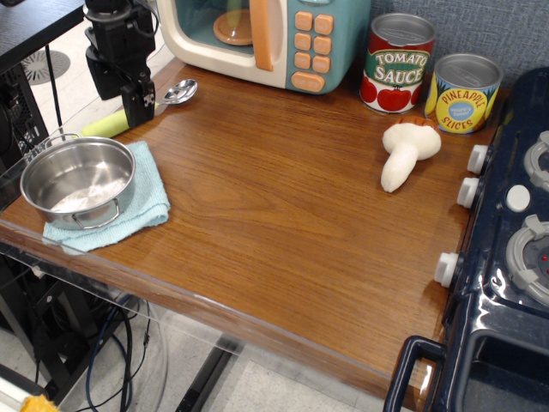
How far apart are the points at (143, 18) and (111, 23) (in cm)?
3.5
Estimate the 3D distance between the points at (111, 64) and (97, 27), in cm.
3.4
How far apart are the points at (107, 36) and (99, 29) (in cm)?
1.1
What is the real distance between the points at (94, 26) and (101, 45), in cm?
1.7
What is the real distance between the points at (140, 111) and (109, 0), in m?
0.108
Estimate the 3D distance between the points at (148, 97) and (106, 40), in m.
0.059
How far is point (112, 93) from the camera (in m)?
0.544
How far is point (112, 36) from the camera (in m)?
0.453
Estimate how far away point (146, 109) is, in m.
0.509
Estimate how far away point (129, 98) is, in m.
0.475
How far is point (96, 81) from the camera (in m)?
0.522
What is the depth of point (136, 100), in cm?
48.2
